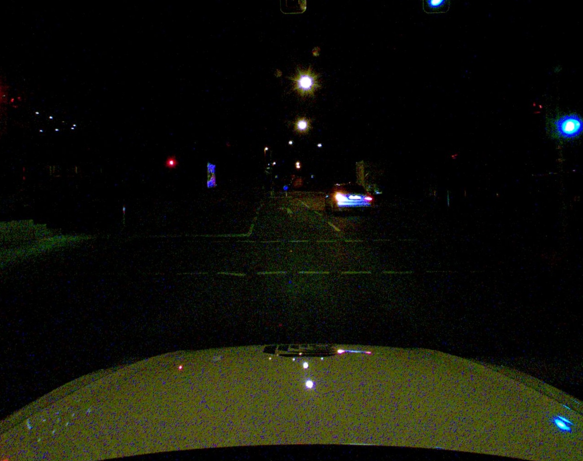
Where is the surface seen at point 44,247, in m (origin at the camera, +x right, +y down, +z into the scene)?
(-5.55, 0.38, 10.12)

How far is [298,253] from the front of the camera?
9512 millimetres

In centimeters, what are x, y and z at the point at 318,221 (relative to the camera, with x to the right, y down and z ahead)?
(104, -32, 1671)

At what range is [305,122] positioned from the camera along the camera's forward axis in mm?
47768

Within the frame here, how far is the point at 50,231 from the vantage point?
1193 cm

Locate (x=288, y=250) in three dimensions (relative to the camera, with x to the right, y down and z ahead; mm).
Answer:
(-45, 422, 9877)

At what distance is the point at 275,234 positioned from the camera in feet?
42.3

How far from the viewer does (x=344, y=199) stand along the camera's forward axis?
1900 centimetres

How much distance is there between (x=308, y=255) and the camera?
30.3 ft

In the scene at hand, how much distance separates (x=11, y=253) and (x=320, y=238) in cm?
711

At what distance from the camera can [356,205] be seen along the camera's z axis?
1887cm

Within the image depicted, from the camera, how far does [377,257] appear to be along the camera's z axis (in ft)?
28.9

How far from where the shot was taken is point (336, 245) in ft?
34.9
